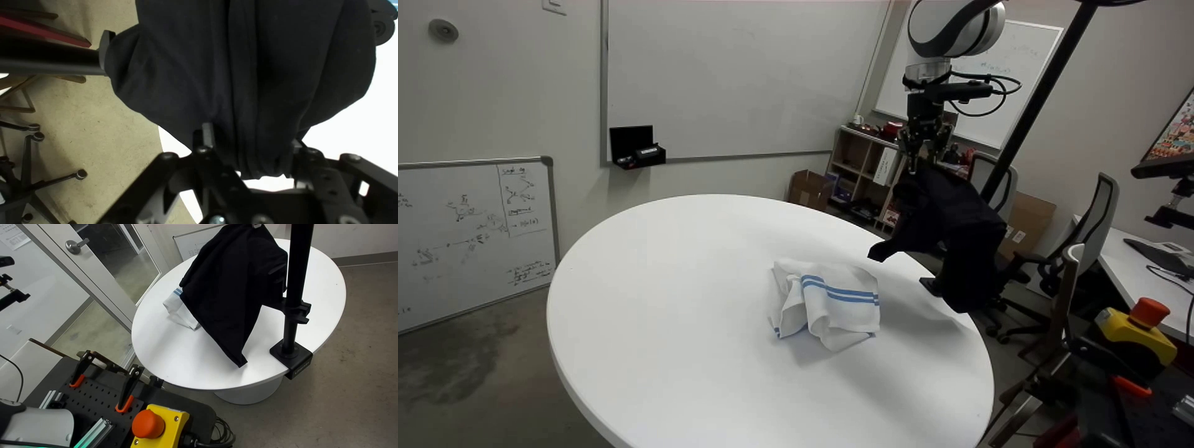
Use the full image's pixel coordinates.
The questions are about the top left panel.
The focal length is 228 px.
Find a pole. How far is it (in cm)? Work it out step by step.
Pixel: (53, 59)
Edge pixels: (51, 73), (53, 43)
Apparent span = √((53 − 51)² + (73 − 43)²) = 30 px
Physical span ≈ 2.7 cm
Depth = focal length × physical span / apparent span = 228 × 2.7 / 30 = 20.5 cm
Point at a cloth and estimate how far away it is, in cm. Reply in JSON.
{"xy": [249, 78], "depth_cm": 12.9}
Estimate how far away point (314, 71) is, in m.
0.131
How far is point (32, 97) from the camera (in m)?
1.508
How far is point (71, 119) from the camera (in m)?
1.450
